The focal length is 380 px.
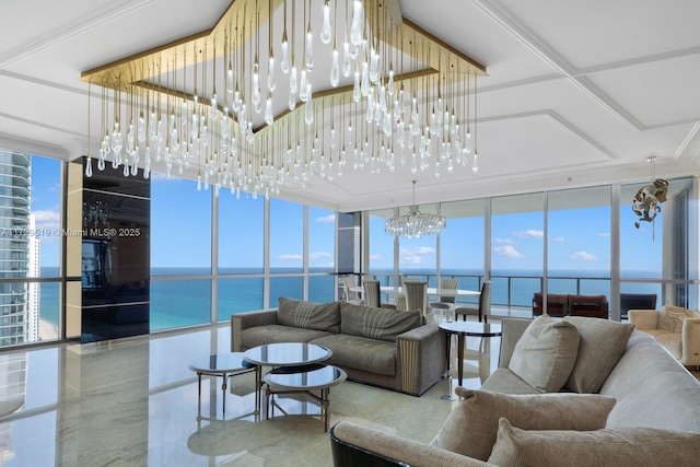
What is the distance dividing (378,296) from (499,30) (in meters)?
4.35

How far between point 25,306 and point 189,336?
7.37ft

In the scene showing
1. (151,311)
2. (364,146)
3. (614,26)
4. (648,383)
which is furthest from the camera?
(151,311)

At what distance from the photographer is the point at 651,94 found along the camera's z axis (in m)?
3.57

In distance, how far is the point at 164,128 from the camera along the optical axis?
4.65 m

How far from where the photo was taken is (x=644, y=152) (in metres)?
5.58

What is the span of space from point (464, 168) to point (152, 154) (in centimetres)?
512

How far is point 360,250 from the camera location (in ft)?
34.4

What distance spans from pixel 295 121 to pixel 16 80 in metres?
2.56

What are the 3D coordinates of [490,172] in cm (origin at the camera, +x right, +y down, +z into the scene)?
(254, -111, 687)

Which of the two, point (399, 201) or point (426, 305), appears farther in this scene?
point (399, 201)

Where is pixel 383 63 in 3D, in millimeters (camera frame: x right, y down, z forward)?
(279, -1420, 3182)

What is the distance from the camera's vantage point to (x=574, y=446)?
0.90 metres

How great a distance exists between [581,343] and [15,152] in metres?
6.91

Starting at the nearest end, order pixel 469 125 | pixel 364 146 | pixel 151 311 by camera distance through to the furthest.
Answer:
1. pixel 469 125
2. pixel 364 146
3. pixel 151 311

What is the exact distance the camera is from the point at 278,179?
226 inches

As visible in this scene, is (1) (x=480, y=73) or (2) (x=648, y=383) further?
(1) (x=480, y=73)

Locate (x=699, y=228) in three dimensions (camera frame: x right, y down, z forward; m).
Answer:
(5.39, -0.08, 5.86)

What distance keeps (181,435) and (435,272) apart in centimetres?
730

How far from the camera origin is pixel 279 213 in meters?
9.73

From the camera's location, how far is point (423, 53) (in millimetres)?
2898

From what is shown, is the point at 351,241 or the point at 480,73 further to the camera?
the point at 351,241

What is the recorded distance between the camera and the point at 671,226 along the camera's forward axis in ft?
21.3
